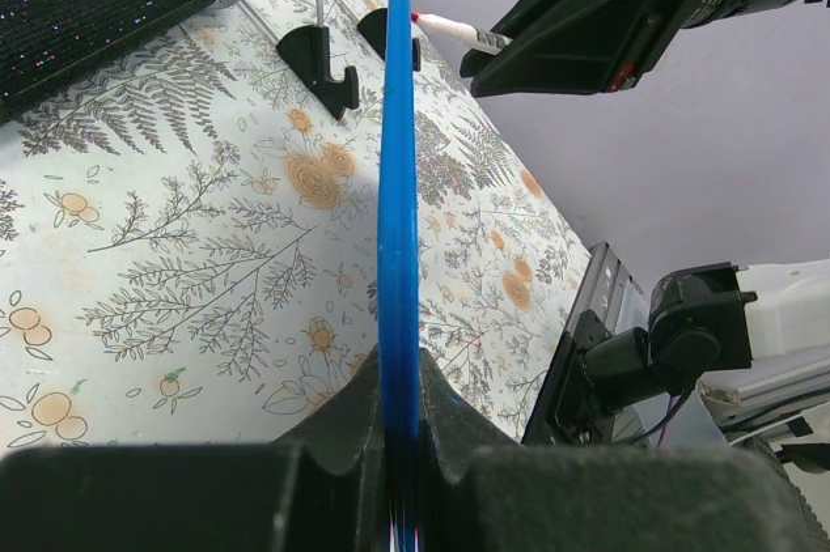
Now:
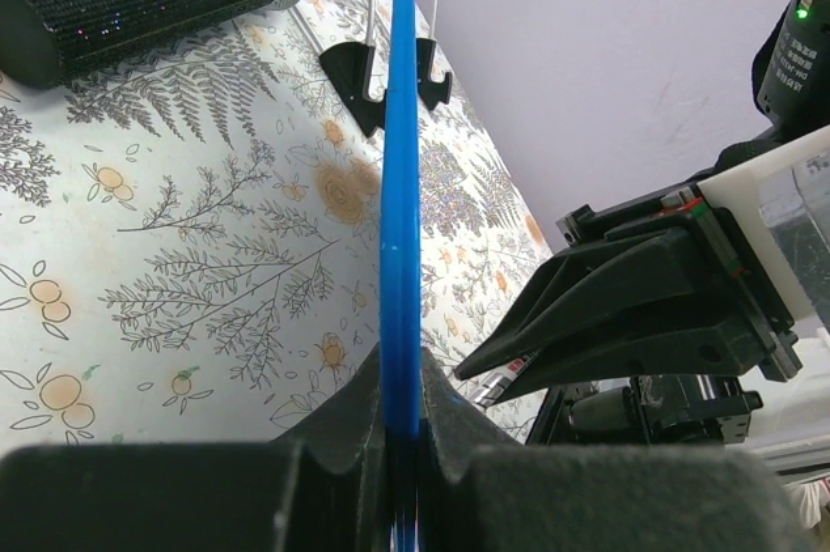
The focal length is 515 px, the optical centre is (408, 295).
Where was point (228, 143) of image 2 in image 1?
[190, 149]
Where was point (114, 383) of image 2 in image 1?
[103, 394]
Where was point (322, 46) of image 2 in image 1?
[278, 35]
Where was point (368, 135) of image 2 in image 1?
[338, 117]
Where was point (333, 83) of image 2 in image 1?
[294, 70]
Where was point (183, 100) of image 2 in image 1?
[139, 114]
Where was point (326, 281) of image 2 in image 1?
[307, 268]
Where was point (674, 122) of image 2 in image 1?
hidden
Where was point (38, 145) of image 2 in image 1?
[0, 183]
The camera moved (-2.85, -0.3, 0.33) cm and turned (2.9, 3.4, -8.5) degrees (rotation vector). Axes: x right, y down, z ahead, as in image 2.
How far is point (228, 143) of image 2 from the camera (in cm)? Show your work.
In image 1: (190, 149)
Lens distortion: small
With the camera's turn undone = (190, 149) rotated by (-2.9, -3.4, 8.5) degrees = (179, 140)
Disparity in x = 179 - 228 = -49 px
Pixels from centre = 179 - 408 = -229 px
Depth = (focal length * move right - pixels from centre * move ahead) / disparity = (515 * (-2.85) - (-229) * 0.33) / (-49) = (-1467.75 - (-75.57)) / (-49) = -1392.18 / (-49) = 28.4 cm
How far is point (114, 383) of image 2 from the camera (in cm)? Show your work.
In image 1: (103, 394)
Lens distortion: small
With the camera's turn undone = (103, 394) rotated by (-2.9, -3.4, 8.5) degrees = (43, 375)
Disparity in x = 43 - 114 = -71 px
Pixels from centre = 43 - 408 = -365 px
Depth = (focal length * move right - pixels from centre * move ahead) / disparity = (515 * (-2.85) - (-365) * 0.33) / (-71) = (-1467.75 - (-120.45)) / (-71) = -1347.3 / (-71) = 19.0 cm
